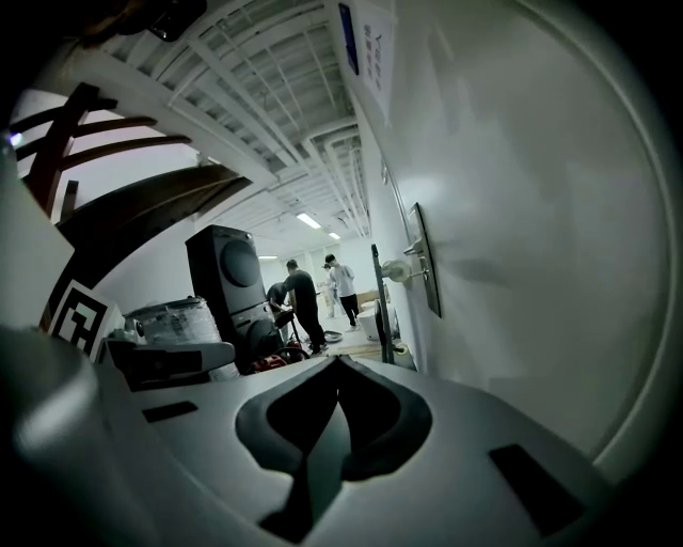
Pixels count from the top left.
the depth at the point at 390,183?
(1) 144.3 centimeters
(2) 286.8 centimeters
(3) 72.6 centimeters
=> 3
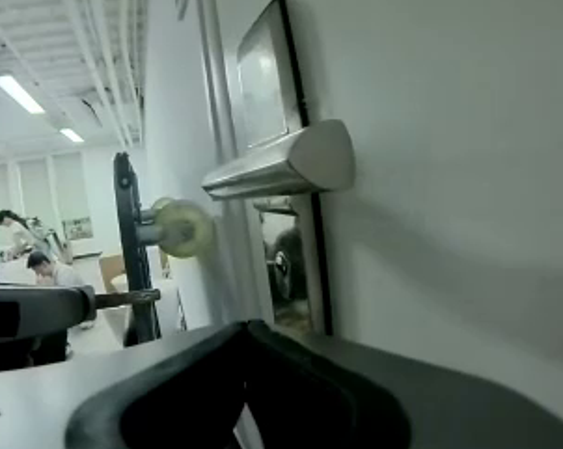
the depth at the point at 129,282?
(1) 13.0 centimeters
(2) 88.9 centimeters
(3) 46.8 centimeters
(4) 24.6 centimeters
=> 3
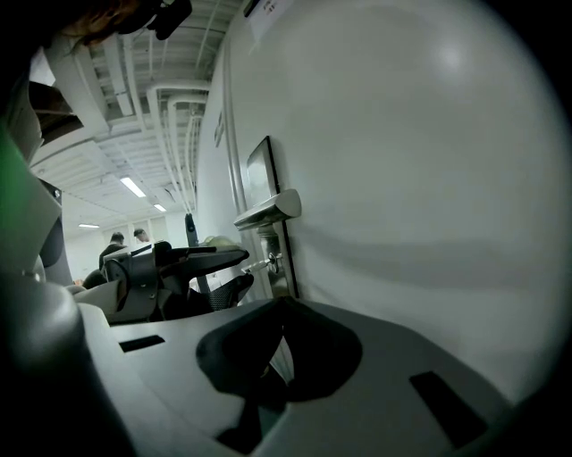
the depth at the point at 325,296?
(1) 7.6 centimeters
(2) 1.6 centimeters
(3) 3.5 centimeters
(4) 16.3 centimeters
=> 4
